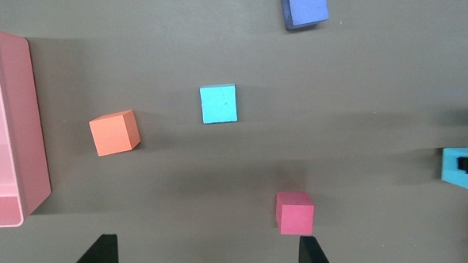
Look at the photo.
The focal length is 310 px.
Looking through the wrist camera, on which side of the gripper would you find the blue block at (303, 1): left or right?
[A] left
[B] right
B
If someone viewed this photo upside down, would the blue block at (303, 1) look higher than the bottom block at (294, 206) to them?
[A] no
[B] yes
A
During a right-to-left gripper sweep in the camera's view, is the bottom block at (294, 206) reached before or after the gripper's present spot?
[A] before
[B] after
A
